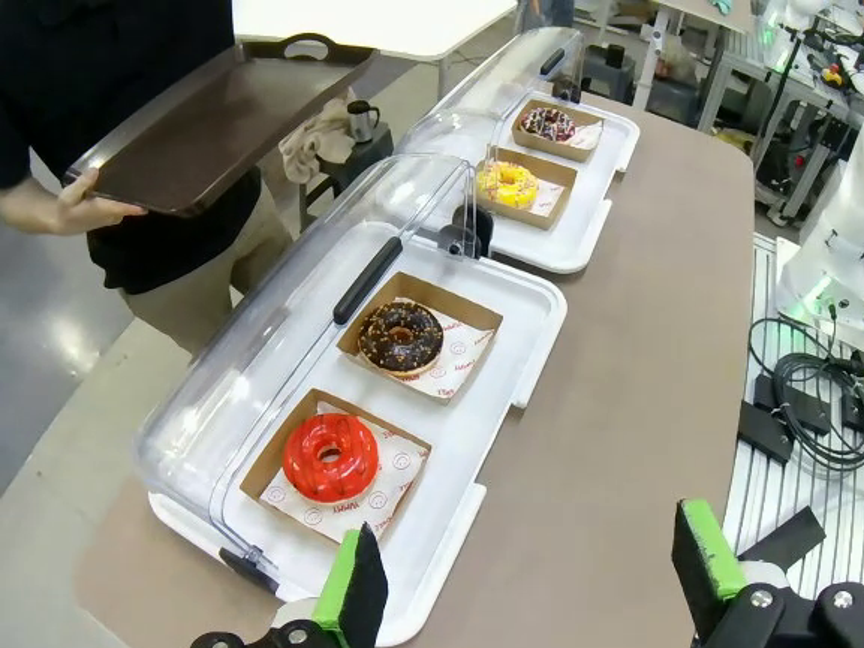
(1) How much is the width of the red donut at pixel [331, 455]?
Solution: It's about 92 millimeters across.
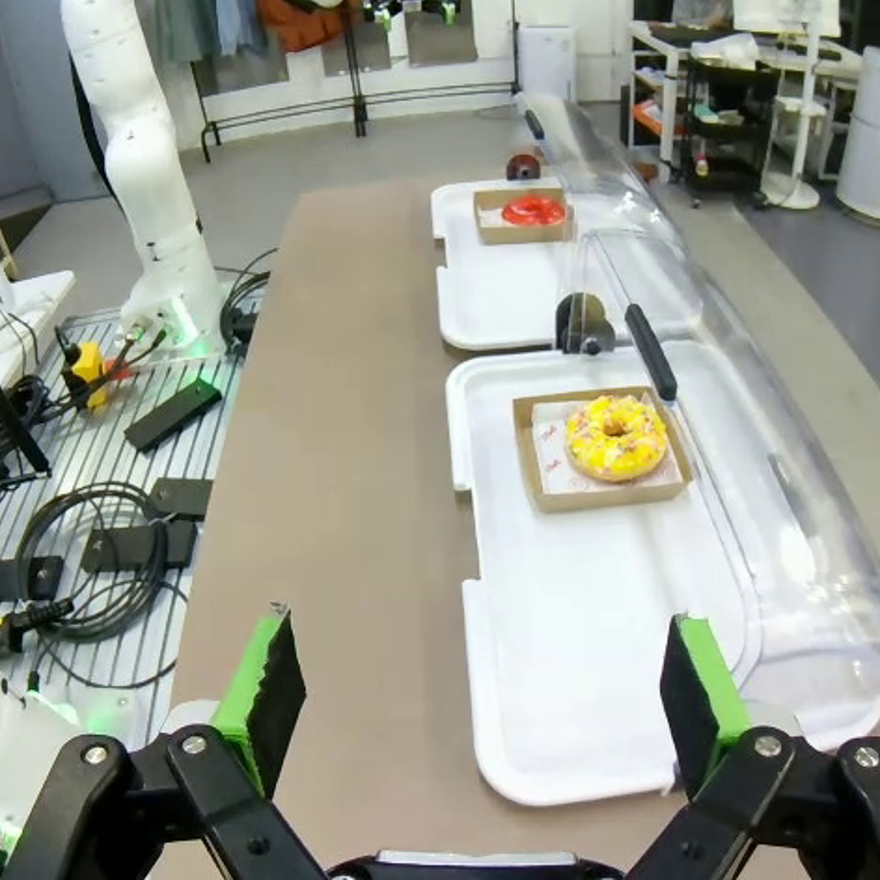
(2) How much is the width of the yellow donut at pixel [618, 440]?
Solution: It's about 91 millimeters across.
